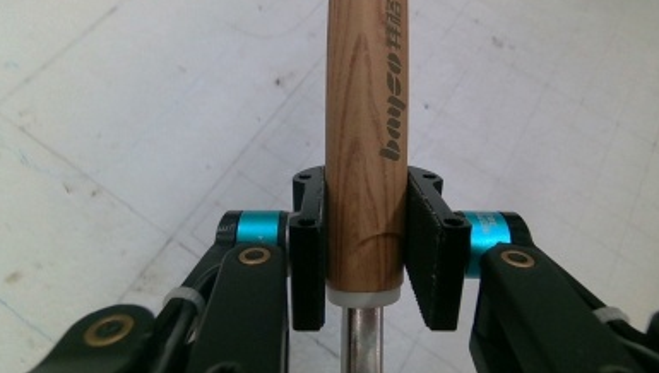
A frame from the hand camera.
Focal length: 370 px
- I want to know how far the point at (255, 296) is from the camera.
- ~6 centimeters.
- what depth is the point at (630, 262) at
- ~20 centimeters.
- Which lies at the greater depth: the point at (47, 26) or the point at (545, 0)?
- The point at (545, 0).
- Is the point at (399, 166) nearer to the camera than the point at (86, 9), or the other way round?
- The point at (399, 166).
